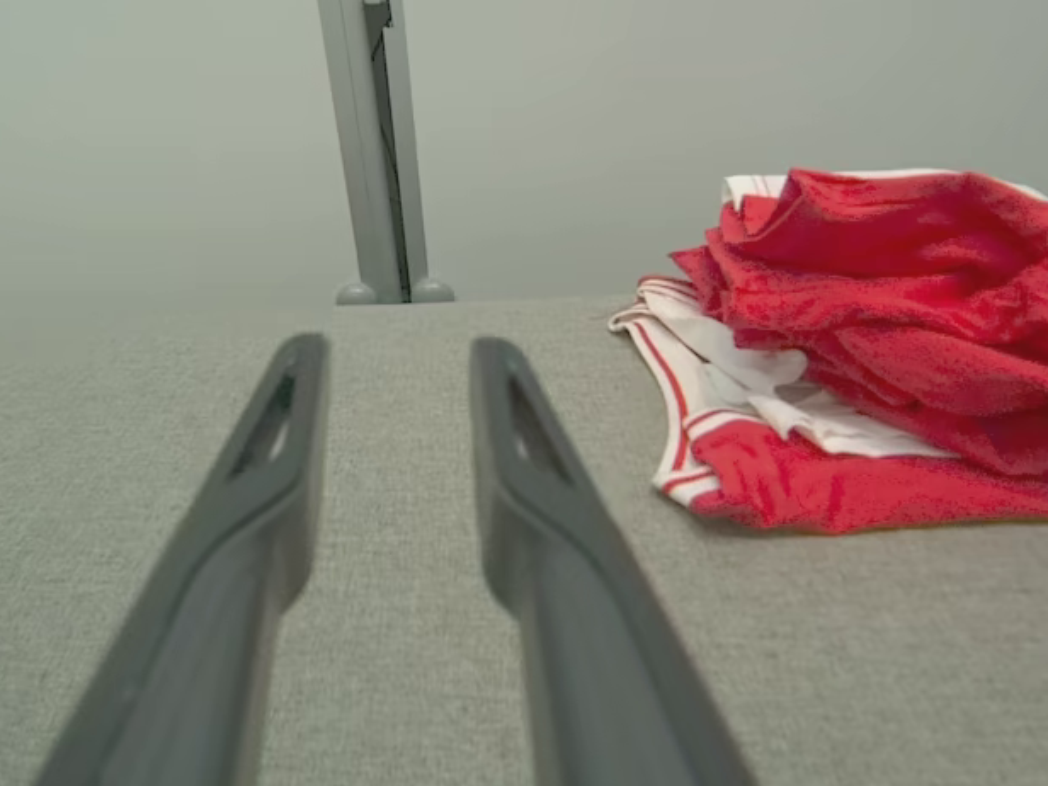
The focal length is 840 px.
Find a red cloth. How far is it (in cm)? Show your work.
Position in the image: (977, 320)
Edge pixels: (982, 176), (995, 517)
Apparent span = √((995 - 982)² + (517 - 176)²) = 341 px
Physical span ≈ 11.1 cm
Distance from the camera = focal length · physical span / apparent span = 840 · 11.1 / 341 = 27.3 cm
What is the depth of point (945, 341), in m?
0.264
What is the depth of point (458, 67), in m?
0.691
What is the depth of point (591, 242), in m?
0.747
